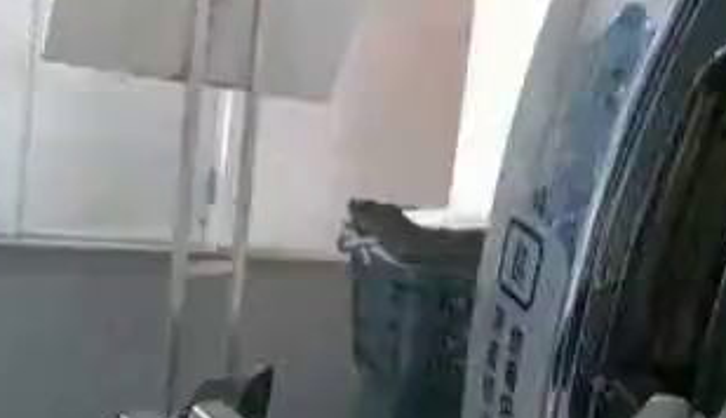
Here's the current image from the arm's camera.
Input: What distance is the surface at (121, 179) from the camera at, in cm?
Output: Approximately 318.2 cm.
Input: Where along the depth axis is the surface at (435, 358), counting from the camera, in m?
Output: Approximately 1.404 m.
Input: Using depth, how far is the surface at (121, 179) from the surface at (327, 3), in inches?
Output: Approximately 77.9 in.
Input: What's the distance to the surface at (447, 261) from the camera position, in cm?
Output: Approximately 137.7 cm.
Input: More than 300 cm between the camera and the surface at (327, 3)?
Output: No.
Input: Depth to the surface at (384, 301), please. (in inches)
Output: Approximately 57.6 in.
